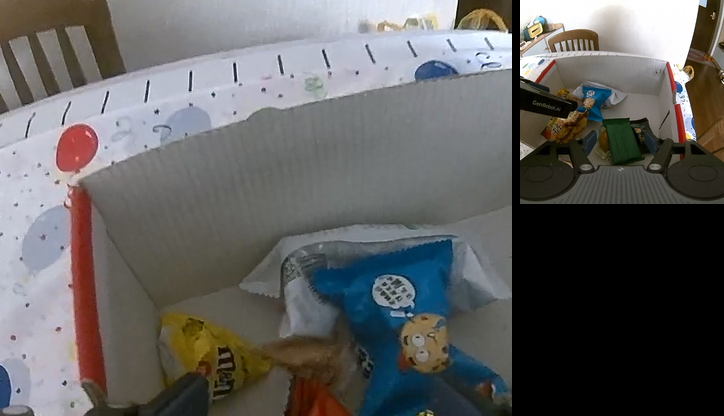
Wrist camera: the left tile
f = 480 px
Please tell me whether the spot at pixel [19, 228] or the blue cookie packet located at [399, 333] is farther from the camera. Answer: The farther one is the spot at pixel [19, 228].
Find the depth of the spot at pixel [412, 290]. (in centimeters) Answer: 18.9 cm from the camera.
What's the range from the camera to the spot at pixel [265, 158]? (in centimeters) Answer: Roughly 19.8 cm.
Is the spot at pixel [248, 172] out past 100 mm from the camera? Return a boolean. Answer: True
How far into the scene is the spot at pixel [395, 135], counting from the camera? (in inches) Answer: 8.0 in or so.
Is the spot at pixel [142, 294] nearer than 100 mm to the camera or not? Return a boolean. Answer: False
